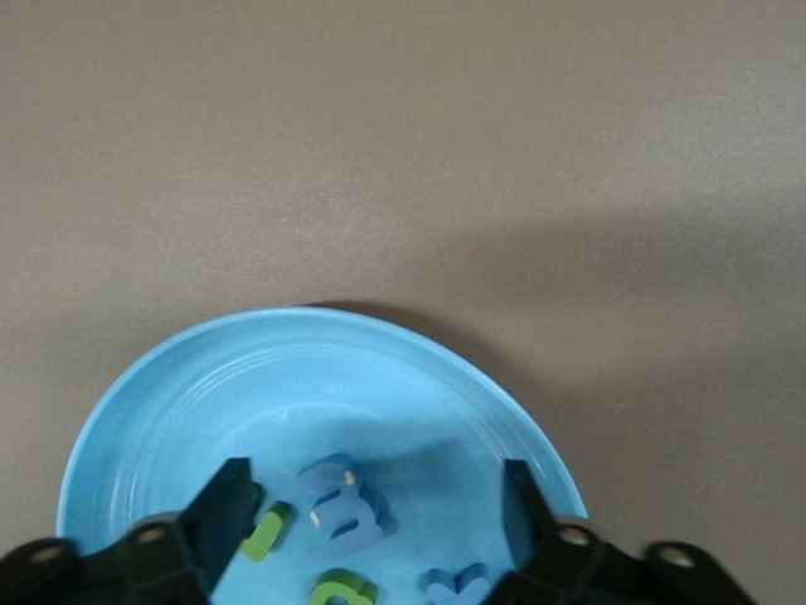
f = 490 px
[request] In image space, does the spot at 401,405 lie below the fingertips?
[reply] No.
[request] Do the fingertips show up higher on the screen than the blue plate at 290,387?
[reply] No.
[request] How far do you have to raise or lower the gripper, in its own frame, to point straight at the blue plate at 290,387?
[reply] It's 1.2 inches up in the gripper's frame.
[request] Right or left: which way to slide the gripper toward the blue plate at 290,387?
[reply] I'd say left.
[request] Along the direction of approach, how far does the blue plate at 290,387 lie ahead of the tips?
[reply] The blue plate at 290,387: 1.0 inches.
